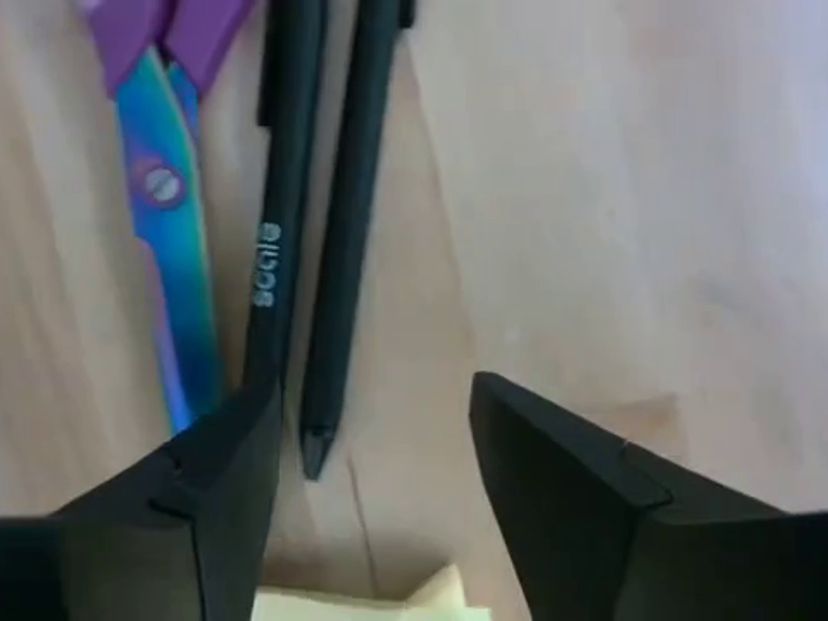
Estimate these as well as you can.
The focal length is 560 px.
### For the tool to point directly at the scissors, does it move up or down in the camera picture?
up

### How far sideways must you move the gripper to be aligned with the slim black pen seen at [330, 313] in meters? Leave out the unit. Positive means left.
0.011

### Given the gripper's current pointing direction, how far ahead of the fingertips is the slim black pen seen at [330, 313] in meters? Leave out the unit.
0.020

